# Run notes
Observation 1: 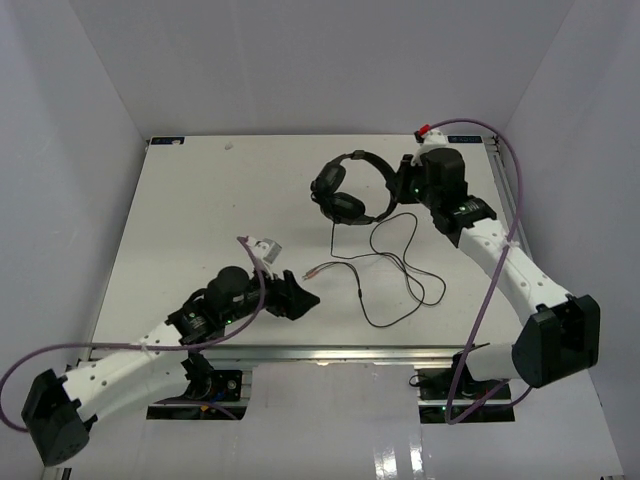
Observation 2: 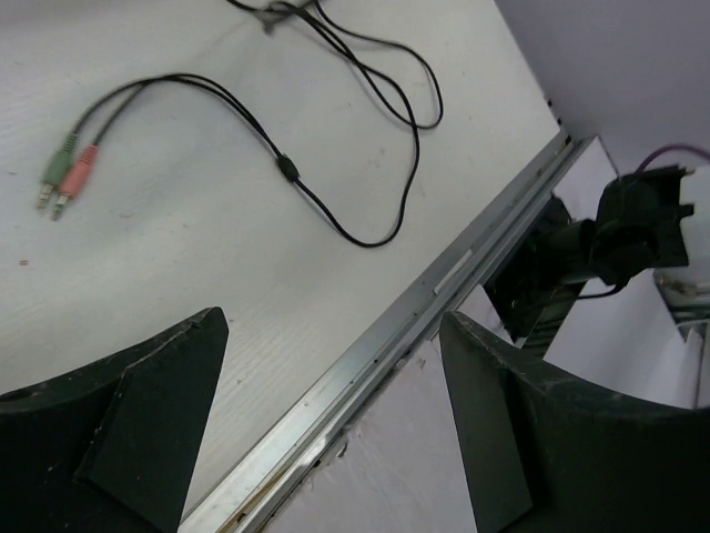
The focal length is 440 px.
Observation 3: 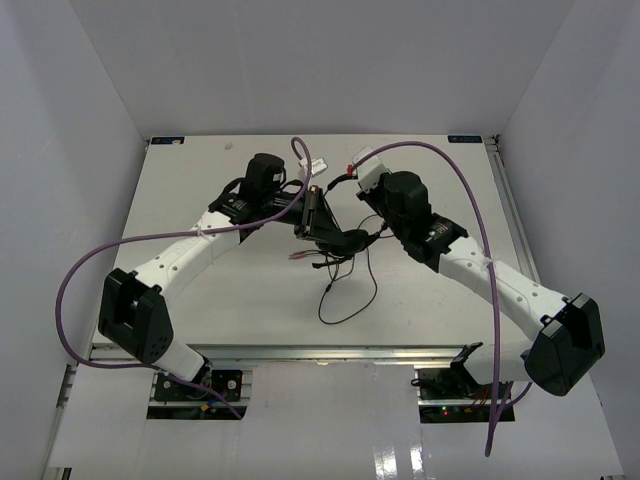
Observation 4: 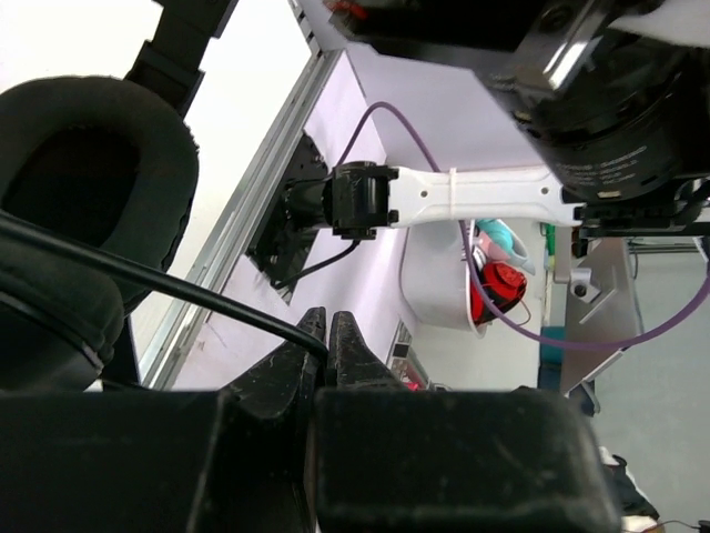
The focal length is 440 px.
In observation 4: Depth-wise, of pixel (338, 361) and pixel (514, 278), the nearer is pixel (338, 361).
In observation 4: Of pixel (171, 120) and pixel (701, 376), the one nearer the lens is pixel (171, 120).
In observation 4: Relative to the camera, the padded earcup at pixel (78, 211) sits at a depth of 0.141 m.
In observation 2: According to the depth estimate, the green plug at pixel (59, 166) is 0.231 m from the camera.
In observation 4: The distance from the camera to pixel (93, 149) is 0.143 m.
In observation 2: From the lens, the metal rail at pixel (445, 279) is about 0.397 m away.
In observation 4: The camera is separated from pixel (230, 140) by 0.466 m.
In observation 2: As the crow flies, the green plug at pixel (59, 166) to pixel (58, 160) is 0.003 m.
